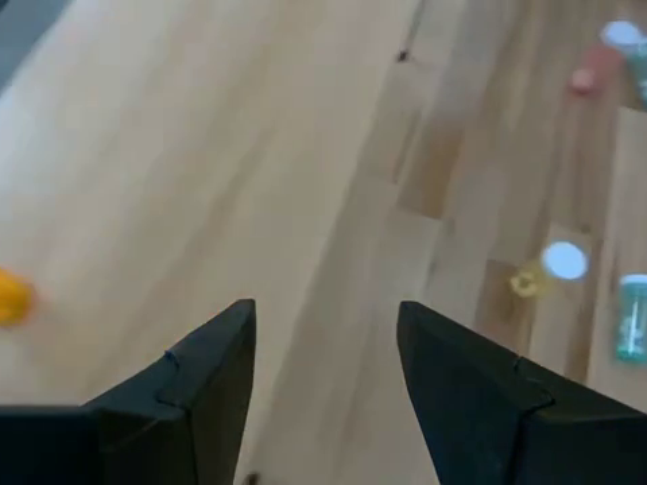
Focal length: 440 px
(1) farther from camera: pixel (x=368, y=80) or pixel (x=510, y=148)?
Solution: Pixel (x=510, y=148)
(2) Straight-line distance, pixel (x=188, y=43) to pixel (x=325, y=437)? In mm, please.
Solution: Approximately 267 millimetres
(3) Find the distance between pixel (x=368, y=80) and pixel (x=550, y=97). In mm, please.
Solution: Approximately 274 millimetres
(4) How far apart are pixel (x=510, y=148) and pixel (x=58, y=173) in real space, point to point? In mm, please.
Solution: Approximately 360 millimetres
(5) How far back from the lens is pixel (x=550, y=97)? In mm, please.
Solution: Approximately 426 millimetres
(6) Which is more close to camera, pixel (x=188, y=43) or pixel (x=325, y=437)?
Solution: Pixel (x=188, y=43)
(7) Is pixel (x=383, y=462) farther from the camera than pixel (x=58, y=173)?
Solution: Yes
